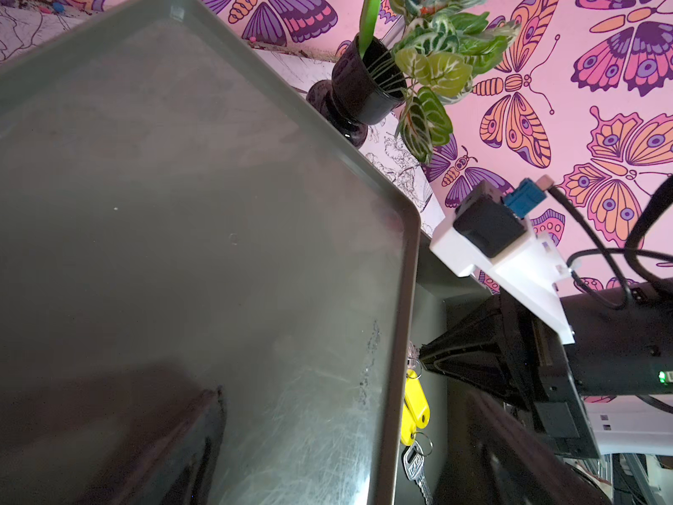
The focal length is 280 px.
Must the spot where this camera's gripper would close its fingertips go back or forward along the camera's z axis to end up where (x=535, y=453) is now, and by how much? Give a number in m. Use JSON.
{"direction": "back", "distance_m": 0.027}

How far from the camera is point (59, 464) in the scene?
0.256ft

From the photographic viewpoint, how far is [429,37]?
0.261 m

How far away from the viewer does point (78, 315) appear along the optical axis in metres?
0.091

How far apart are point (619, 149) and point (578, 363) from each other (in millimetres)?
580

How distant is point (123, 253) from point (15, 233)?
27 millimetres

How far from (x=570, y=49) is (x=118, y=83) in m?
0.721

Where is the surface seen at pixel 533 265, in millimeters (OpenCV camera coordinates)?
(111, 7, 155)

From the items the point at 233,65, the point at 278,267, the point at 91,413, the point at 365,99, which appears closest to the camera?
the point at 91,413

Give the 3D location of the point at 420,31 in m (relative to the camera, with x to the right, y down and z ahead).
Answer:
(0.080, -0.195, 0.261)

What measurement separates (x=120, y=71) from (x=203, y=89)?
0.033 m

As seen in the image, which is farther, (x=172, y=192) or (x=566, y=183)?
(x=566, y=183)

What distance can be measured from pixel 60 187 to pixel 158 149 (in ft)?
0.116

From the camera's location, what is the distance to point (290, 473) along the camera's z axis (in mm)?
114

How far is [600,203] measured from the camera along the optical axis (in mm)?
550

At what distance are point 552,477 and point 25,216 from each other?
0.520ft

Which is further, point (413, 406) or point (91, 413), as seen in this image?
point (413, 406)

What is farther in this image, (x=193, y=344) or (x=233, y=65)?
(x=233, y=65)

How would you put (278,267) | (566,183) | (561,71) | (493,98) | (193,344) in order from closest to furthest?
(193,344) < (278,267) < (561,71) < (566,183) < (493,98)

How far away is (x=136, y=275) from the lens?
10.3 centimetres

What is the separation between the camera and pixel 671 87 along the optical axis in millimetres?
447

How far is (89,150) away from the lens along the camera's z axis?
0.106 m

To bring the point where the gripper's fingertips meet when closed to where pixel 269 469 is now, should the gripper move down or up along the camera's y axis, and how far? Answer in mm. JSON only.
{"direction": "down", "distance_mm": 29}

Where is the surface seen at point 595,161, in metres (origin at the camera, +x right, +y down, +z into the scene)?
(0.511, -0.168, 0.535)

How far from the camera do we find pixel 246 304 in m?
0.123

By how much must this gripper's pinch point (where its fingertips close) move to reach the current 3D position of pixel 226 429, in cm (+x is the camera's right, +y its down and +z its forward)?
(-4.3, 1.1, 0.9)

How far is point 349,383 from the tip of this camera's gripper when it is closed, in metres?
0.048
